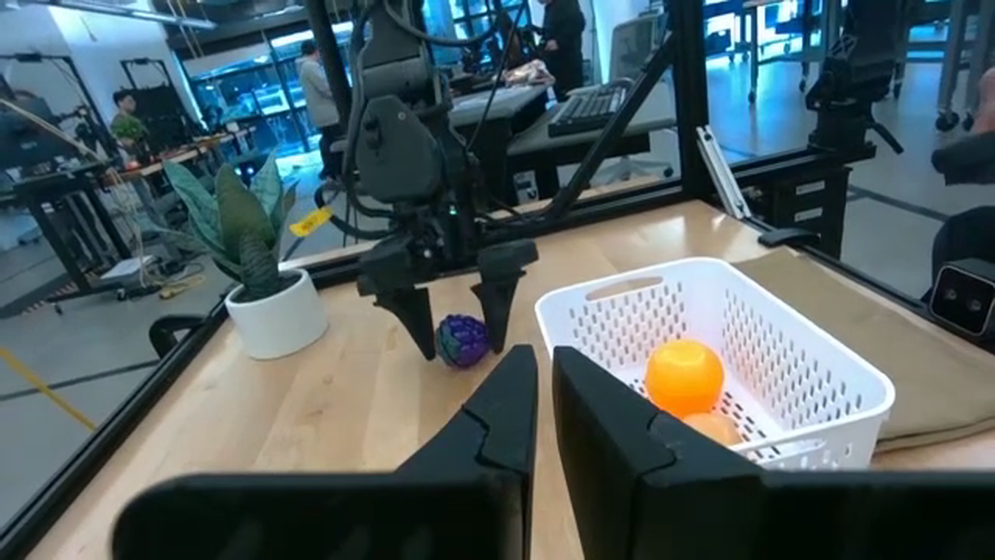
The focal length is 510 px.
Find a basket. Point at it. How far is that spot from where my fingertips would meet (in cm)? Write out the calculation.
Where the fingertips would meet: at (548, 373), depth ≈ 11.0 cm
Basket: at (806, 399), depth ≈ 29.8 cm
Ahead = object depth − fingertip depth = 29.8 − 11.0 = 18.8 cm
Right of the fingertips ≈ 17.1 cm
Down from the fingertips ≈ 4.9 cm
Distance = √(ahead² + right² + down²) = √(18.8² + 17.1² + 4.9²) = 25.9 cm
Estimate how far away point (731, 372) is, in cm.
38.3
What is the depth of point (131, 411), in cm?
51.4
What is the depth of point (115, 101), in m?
3.963
